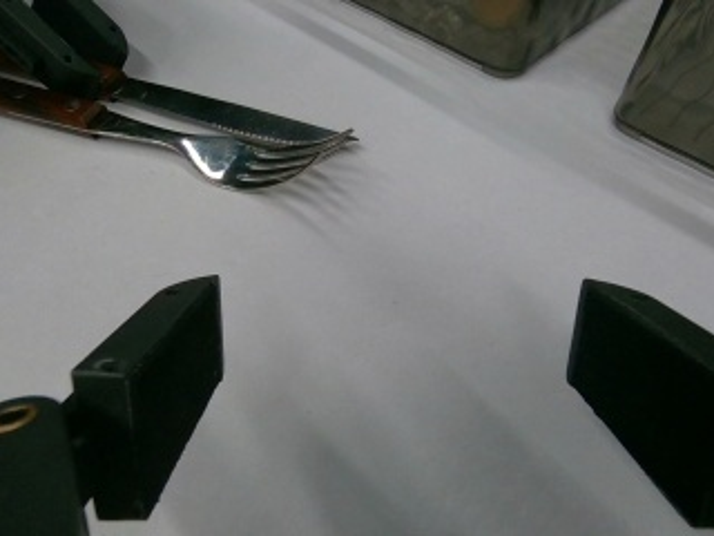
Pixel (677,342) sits 7.3cm from the camera.
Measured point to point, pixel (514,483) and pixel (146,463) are 8.5cm apart.
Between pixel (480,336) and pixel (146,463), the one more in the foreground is pixel (146,463).
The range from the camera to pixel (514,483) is 11.2cm.
